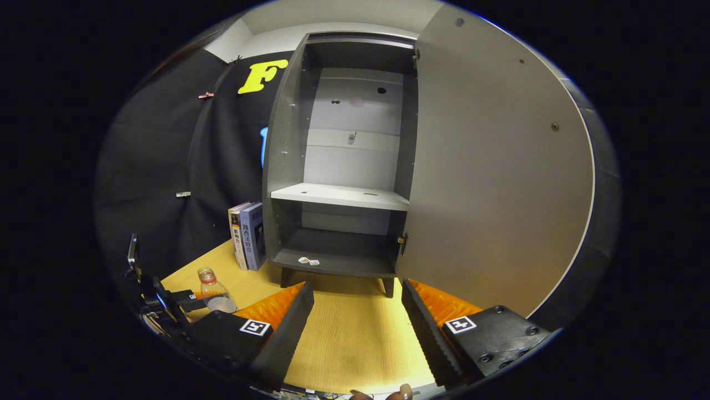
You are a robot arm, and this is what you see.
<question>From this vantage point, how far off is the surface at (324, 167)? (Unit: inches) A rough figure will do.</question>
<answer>25 in</answer>
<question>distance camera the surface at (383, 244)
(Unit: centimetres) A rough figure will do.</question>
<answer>65 cm</answer>
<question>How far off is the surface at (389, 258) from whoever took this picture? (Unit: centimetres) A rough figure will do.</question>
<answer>55 cm</answer>
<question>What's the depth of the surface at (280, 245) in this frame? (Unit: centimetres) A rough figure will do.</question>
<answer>51 cm</answer>
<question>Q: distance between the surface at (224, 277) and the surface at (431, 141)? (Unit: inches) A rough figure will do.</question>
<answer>31 in</answer>
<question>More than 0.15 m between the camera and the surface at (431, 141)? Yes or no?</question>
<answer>yes</answer>
